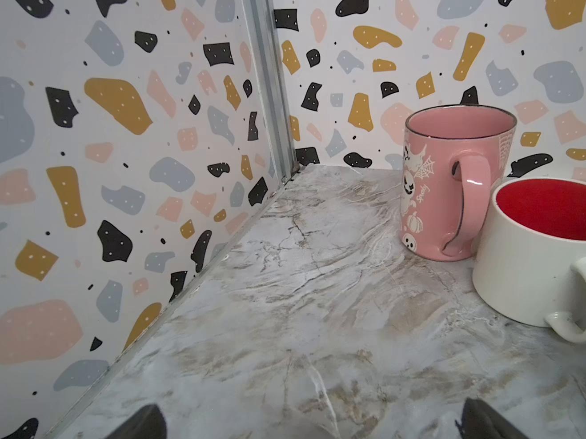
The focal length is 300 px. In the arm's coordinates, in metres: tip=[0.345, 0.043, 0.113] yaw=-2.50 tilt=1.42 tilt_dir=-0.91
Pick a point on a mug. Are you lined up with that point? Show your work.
Mug: at (458, 148)
Going straight down, the gripper lands: below the picture
Error right in the picture ~ 0.109 m
Error up in the picture ~ 0.174 m
Picture right, in the arm's axes = (cos(yaw), sin(yaw)) = (cos(-2.50), sin(-2.50)) = (-0.801, -0.598)
Picture up, in the arm's axes = (-sin(yaw), cos(yaw)) = (0.598, -0.801)
Move = error right * picture right + error up * picture up = 0.109 * (-0.801, -0.598) + 0.174 * (0.598, -0.801) = (0.017, -0.205) m
New position = tip + move = (0.345, 0.043) + (0.017, -0.205) = (0.362, -0.162) m
Distance to move = sqrt(0.017**2 + (-0.205)**2) = 0.206 m
Lined up (within 0.02 m)? 0.206 >= 0.02, so no
